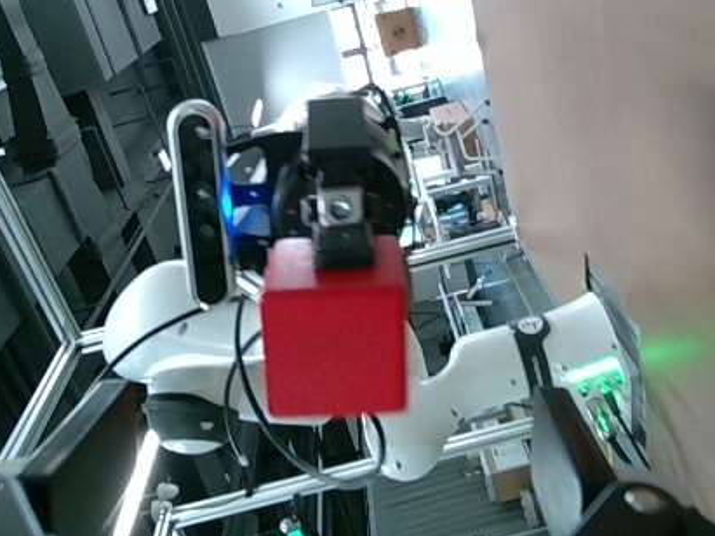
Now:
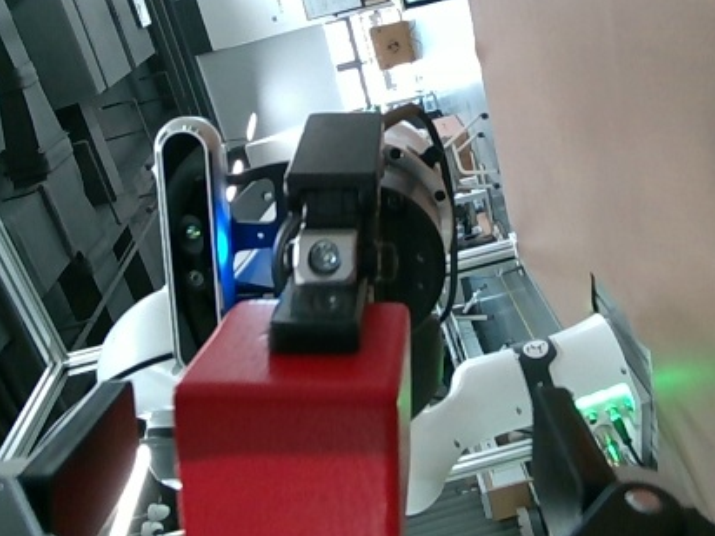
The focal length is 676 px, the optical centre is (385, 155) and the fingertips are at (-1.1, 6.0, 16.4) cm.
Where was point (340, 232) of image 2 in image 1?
[347, 188]
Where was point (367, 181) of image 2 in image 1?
[363, 150]
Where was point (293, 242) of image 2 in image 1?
[313, 197]
